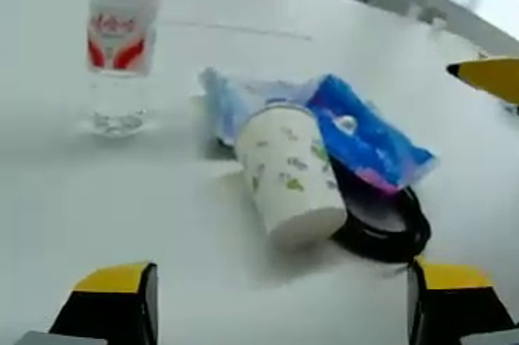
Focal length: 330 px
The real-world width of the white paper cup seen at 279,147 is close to 5.5 cm.
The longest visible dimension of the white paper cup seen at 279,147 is 9.5 cm.
